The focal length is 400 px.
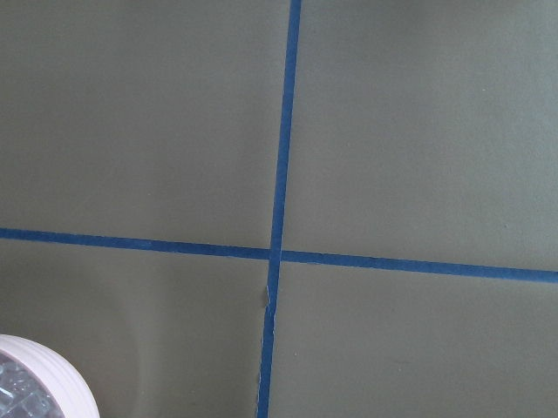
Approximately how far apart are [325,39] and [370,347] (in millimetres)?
287

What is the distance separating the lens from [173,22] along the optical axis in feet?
1.280

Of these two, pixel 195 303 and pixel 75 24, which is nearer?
pixel 195 303

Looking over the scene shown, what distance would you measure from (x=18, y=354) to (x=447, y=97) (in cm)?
40.4

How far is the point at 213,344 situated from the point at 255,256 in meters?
0.089

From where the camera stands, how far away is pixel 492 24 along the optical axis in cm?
37.1

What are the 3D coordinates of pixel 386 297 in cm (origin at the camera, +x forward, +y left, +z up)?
(36.1, -9.5, -8.0)

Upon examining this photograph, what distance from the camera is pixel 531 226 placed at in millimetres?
358

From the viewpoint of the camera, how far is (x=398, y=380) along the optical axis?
1.166 ft

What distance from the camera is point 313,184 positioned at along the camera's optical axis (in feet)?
1.219

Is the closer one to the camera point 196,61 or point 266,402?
point 266,402

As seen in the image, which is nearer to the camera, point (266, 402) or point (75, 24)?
point (266, 402)

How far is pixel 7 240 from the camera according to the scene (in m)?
0.385

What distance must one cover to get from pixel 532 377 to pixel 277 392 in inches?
8.77

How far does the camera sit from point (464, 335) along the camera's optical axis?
0.355 m

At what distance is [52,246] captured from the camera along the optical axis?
15.05 inches

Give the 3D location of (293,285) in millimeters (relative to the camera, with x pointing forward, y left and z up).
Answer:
(366, -12, -71)

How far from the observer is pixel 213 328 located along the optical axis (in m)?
0.368

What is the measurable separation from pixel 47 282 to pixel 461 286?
381mm

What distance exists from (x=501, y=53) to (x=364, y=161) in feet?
0.526

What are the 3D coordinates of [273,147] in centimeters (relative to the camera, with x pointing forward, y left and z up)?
(37.6, 0.6, 5.6)
